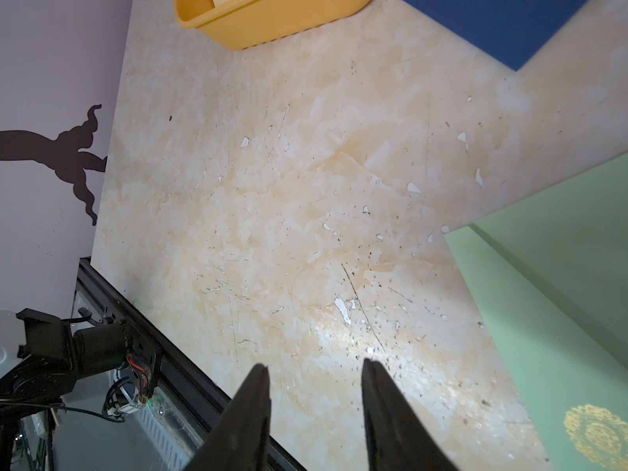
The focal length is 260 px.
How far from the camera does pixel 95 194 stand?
0.615m

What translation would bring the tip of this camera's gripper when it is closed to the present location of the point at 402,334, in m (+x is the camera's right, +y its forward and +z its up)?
(0.063, 0.096, -0.019)

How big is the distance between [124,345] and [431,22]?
524 millimetres

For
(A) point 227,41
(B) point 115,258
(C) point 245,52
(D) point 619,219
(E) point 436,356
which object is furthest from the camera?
(B) point 115,258

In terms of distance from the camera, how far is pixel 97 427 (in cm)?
48.4

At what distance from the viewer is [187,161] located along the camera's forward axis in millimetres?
373

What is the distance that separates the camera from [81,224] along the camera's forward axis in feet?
1.994

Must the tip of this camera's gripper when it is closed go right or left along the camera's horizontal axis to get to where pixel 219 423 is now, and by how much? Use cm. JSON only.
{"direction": "left", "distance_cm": 2.6}

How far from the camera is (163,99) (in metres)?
0.426

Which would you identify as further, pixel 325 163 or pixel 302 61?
pixel 302 61

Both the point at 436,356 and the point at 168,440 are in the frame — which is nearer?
the point at 436,356

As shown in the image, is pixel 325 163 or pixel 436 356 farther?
pixel 325 163

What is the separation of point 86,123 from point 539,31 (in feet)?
2.524

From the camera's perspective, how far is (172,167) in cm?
39.8

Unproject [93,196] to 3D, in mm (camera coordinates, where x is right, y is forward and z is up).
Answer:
(-512, 613, 85)

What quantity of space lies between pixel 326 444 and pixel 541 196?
23.0cm

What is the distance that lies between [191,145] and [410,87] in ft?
0.991

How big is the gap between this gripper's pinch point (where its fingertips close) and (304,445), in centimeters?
18.5

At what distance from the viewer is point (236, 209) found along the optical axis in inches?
12.02

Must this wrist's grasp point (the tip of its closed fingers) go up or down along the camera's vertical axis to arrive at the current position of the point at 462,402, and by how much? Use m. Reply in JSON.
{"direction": "down", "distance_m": 0.051}

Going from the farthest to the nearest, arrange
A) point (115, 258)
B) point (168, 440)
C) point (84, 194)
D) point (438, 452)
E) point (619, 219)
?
point (84, 194), point (115, 258), point (168, 440), point (619, 219), point (438, 452)

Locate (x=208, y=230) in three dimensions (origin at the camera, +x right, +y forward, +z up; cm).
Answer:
(-13.4, 33.6, 0.6)

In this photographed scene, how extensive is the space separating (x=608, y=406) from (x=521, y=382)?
0.034m

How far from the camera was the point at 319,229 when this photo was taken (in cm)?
23.9

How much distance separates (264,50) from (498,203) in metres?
0.279

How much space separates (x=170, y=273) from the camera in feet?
1.250

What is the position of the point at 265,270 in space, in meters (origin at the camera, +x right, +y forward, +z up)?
(-0.050, 0.274, -0.033)
